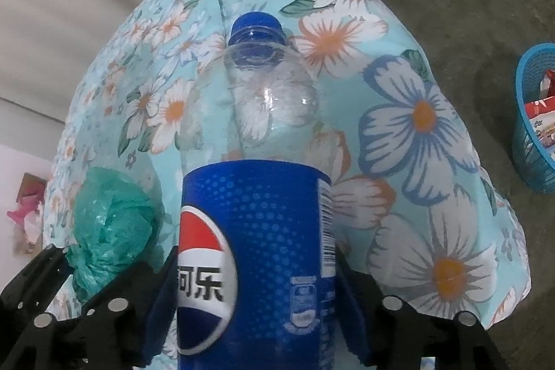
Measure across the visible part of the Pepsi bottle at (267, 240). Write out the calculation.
Real span ≈ 5.4 cm
Endpoints: (179, 239), (334, 242)
Span in pixels = √((334 - 179)² + (242 - 239)²) = 155 px
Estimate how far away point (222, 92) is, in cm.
10.0
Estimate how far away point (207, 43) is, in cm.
20.2
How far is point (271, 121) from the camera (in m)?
0.10
